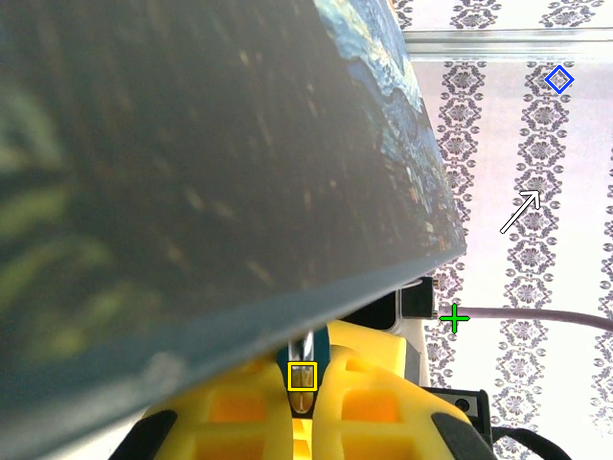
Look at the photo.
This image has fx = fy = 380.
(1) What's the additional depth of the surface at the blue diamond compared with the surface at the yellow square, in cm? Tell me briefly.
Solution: Close to 54.6 cm.
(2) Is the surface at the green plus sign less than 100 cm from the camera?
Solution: Yes
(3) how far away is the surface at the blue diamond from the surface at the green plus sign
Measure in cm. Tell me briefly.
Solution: Roughly 43.8 cm.
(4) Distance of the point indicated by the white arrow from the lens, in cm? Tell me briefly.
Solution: Depth: 61.9 cm.
